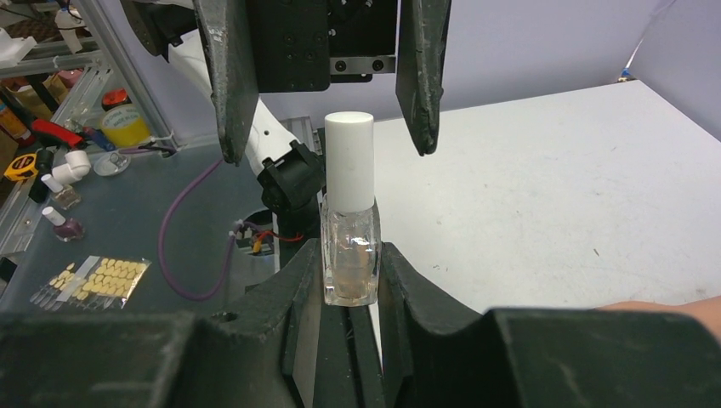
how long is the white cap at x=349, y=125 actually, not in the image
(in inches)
I make the white cap at x=349, y=125 about 1.2 in.

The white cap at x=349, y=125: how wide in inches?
About 0.6 in across.

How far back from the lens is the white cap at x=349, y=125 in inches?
Estimated at 4.2 in.

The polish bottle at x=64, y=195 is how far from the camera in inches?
I'd say 25.8 in.

